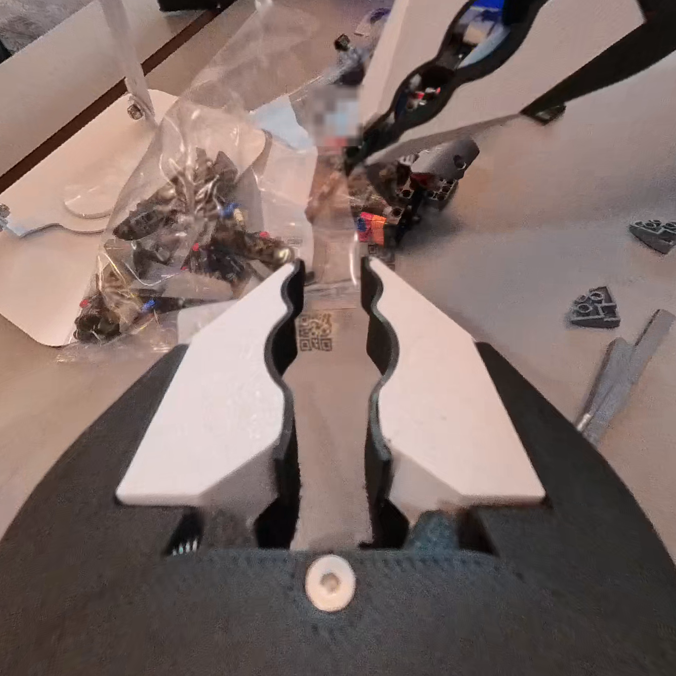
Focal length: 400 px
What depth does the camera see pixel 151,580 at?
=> Pixel 151,580 sits 0.052 m from the camera.
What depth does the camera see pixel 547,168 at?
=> Pixel 547,168 sits 0.276 m from the camera.
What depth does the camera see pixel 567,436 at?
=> Pixel 567,436 sits 0.074 m from the camera.
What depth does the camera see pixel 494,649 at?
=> Pixel 494,649 sits 0.047 m from the camera.
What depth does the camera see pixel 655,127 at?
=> Pixel 655,127 sits 0.281 m from the camera.
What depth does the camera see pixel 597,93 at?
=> Pixel 597,93 sits 0.301 m from the camera.
